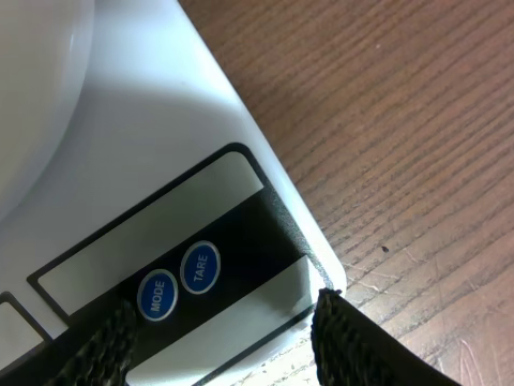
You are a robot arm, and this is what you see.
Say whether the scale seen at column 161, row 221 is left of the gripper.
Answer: Yes
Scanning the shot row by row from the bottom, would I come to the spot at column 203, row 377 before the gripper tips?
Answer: Yes.
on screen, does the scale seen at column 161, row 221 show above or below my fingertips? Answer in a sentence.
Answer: The scale seen at column 161, row 221 appears above the fingertips in the photo.
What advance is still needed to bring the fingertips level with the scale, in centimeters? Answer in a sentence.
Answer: It's 0.9 cm.
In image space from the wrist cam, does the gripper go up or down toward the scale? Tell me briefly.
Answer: In the picture, up.
